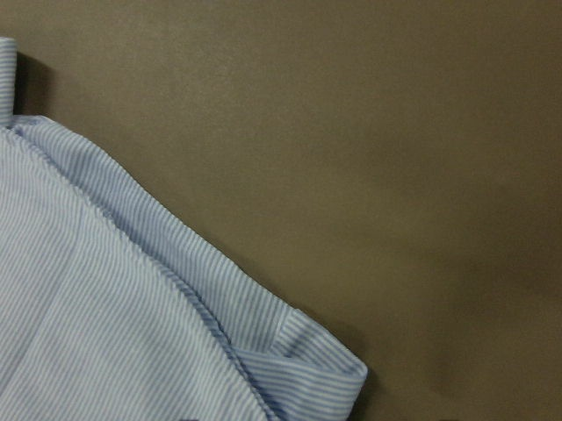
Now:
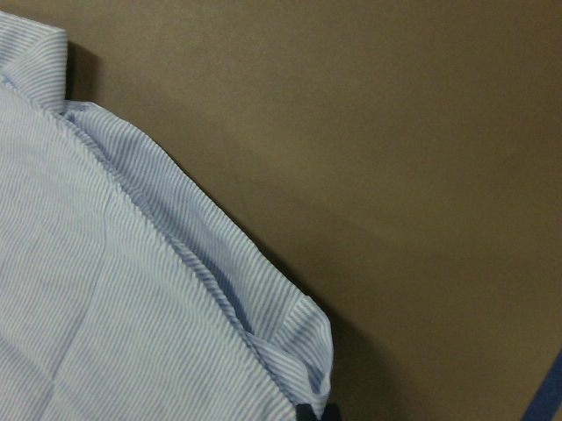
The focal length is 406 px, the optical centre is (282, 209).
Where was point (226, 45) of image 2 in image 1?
[191, 64]
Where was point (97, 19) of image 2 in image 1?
[55, 35]
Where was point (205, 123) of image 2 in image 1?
[167, 147]
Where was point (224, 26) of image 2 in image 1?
[190, 45]
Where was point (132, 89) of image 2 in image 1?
[89, 109]
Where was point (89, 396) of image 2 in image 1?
out of view
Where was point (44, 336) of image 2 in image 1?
out of view
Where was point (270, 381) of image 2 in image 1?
out of view
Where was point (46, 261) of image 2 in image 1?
out of view
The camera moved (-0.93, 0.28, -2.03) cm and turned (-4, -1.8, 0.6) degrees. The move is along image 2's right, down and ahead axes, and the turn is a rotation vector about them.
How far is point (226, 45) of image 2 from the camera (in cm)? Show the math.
Same point in image 1: (191, 64)
Lens distortion: small
Corrected for the turn = (191, 64) rotated by (4, 1.8, -0.6) degrees = (200, 33)
Shift in x = 200 - 226 = -26 px
Pixels from centre = 200 - 282 = -82 px
Depth = (focal length * move right - pixels from centre * move ahead) / shift = (406 * (-0.93) - (-82) * (-2.03)) / (-26) = (-377.58 - 166.46) / (-26) = -544.04 / (-26) = 20.9 cm
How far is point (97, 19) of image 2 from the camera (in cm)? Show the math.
Same point in image 1: (55, 35)
Lens distortion: small
Corrected for the turn = (55, 35) rotated by (4, 1.8, -0.6) degrees = (62, 6)
Shift in x = 62 - 97 = -35 px
Pixels from centre = 62 - 282 = -220 px
Depth = (focal length * move right - pixels from centre * move ahead) / shift = (406 * (-0.93) - (-220) * (-2.03)) / (-35) = (-377.58 - 446.6) / (-35) = -824.18 / (-35) = 23.5 cm
